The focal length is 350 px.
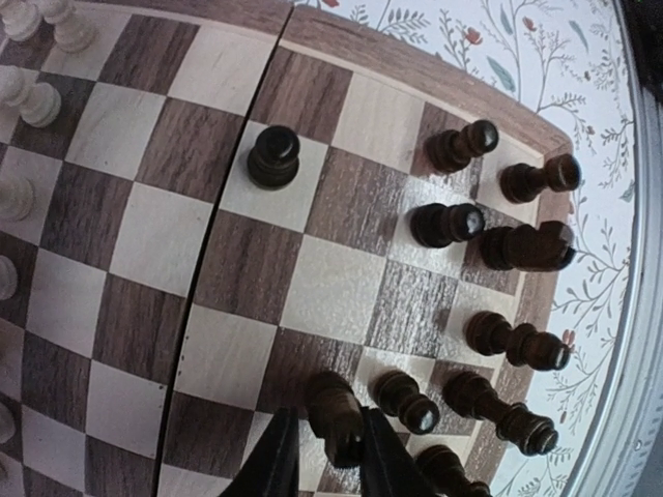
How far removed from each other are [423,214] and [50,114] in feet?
0.44

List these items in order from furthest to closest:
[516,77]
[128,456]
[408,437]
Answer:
1. [516,77]
2. [408,437]
3. [128,456]

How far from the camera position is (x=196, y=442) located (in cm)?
10.2

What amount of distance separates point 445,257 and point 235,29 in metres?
0.11

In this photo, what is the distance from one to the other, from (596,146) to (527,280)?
0.415ft

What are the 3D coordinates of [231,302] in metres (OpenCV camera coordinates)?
(-0.030, 0.019, 0.106)

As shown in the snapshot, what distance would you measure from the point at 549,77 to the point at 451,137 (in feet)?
0.41

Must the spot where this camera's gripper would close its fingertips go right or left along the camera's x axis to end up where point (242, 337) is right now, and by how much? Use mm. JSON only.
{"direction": "left", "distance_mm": 27}

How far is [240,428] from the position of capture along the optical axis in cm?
10.5

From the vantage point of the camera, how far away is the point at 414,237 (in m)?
0.12

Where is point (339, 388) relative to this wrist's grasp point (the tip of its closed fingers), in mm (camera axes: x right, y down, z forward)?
(3, -7, 8)

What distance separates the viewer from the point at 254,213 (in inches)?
4.27

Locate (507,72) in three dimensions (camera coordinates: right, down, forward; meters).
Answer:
(0.098, -0.094, 0.162)

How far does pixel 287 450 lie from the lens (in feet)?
0.24

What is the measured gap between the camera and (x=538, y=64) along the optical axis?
0.552ft

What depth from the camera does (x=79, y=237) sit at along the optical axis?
3.79 inches

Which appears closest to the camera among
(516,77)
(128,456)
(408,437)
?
(128,456)

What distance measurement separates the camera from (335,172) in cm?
11.4

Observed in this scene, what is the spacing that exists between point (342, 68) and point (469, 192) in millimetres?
65

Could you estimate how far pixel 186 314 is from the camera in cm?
10.4

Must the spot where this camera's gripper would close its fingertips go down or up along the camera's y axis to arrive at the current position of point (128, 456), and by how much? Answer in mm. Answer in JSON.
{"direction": "down", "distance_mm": 24}

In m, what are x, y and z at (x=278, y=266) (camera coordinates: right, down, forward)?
(-0.016, 0.007, 0.110)

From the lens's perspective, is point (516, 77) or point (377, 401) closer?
point (377, 401)

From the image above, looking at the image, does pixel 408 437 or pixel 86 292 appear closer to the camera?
pixel 86 292

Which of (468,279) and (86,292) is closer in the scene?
(86,292)

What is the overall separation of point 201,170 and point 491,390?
0.12 m

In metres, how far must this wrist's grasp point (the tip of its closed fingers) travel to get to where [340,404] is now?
0.01
